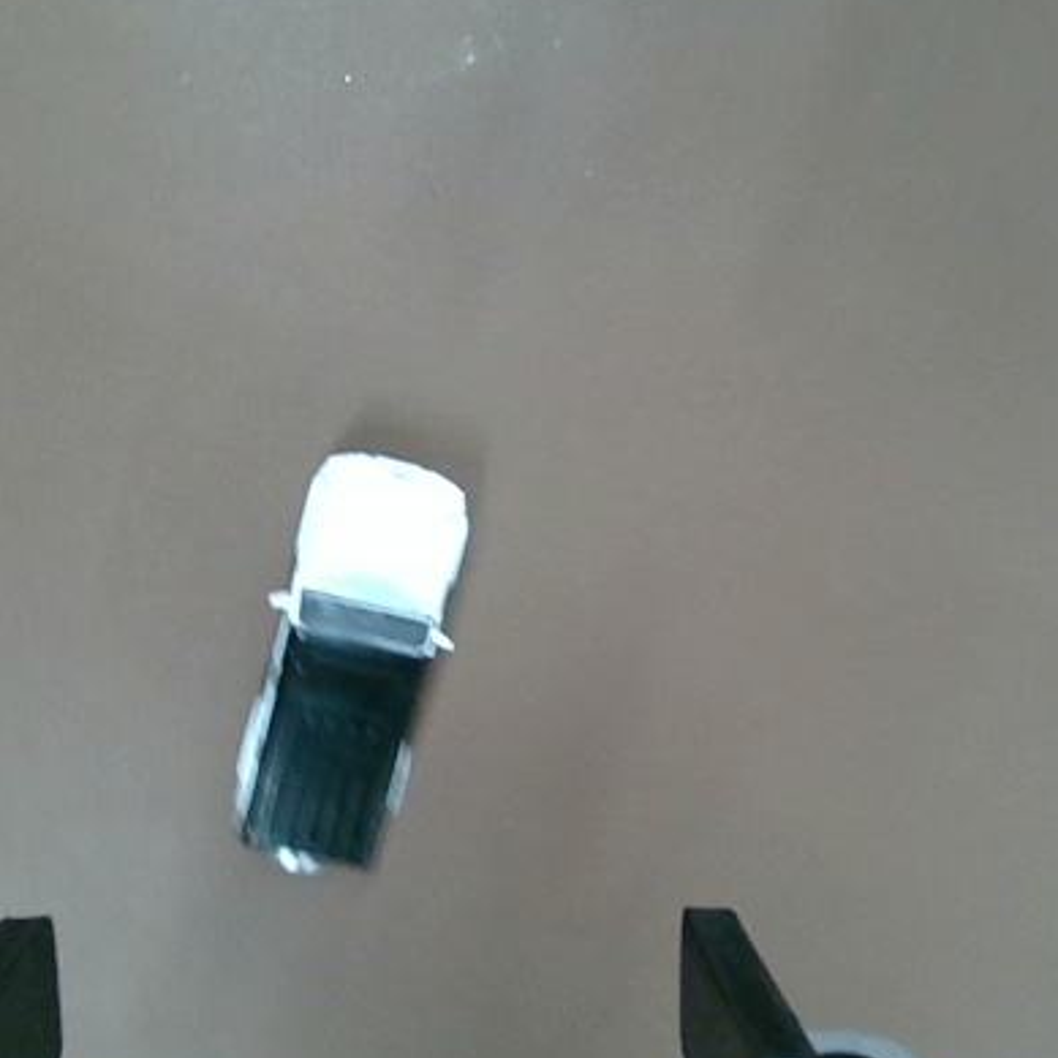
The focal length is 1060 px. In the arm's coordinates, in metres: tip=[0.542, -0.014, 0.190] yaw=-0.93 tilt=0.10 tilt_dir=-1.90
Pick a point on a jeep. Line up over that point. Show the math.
Jeep: pixel (352, 667)
Spot straight below the gripper: (376, 649)
Error right in the image ≈ -0.008 m
Error up in the image ≈ -0.005 m
Image right, in the arm's axes = (cos(yaw), sin(yaw)) = (cos(-0.93), sin(-0.93)) = (0.598, -0.802)
Image up, in the arm's axes = (-sin(yaw), cos(yaw)) = (0.802, 0.598)
Move = error right × image right + error up × image up = -0.008 × (0.598, -0.802) + (-0.005) × (0.802, 0.598) = (-0.009, 0.003) m
Target = tip + move = (0.542, -0.014) + (-0.009, 0.003) = (0.533, -0.011) m
Distance to move = √((-0.009)² + 0.003²) = 0.009 m
Lined up already (within 0.02 m)? 0.009 < 0.02, so yes
